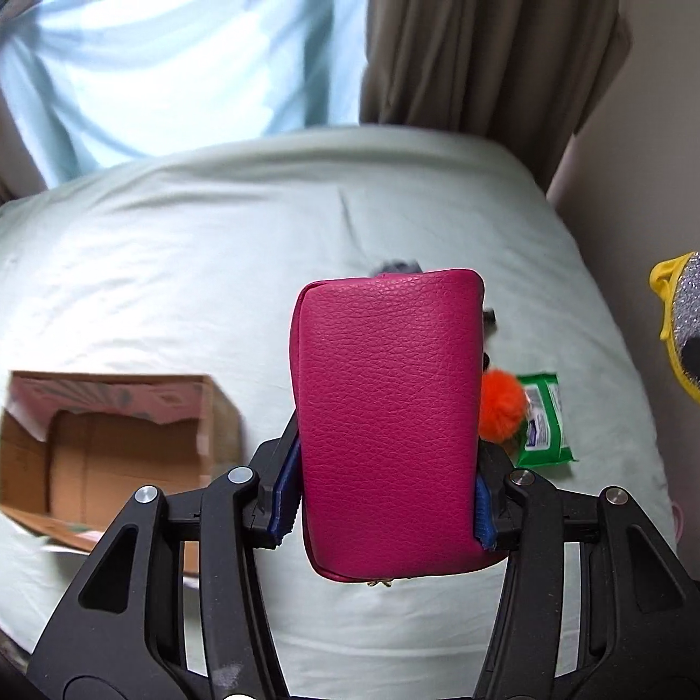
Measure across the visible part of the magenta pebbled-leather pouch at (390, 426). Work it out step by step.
Real size ≈ 4.9 cm
Endpoints: (299, 433), (477, 420)
Apparent size = √((477 − 299)² + (433 − 420)²) = 178 px
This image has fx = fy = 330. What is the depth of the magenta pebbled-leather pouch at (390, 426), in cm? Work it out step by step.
Depth = focal length × real size ÷ apparent size = 330 × 4.9 ÷ 178 = 9.1 cm
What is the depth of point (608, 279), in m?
0.584
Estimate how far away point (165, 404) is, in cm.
24.5
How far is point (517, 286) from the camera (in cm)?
41.9
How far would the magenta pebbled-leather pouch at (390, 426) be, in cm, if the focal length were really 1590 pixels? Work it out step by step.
Depth = focal length × real size ÷ apparent size = 1590 × 4.9 ÷ 178 = 43.8 cm
